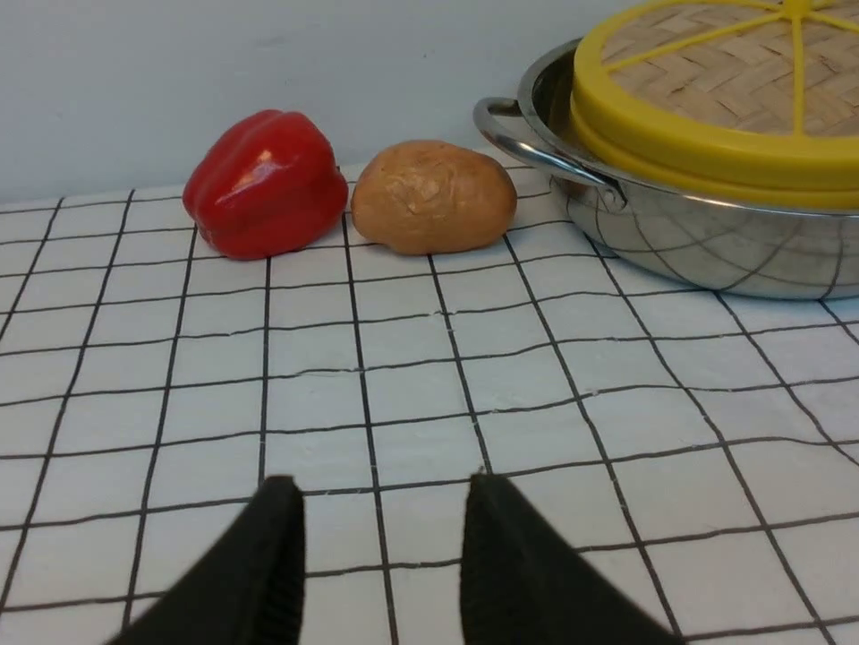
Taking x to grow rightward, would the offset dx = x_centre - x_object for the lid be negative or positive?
negative
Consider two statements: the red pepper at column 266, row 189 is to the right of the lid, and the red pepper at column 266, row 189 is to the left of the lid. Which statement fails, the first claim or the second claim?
the first claim
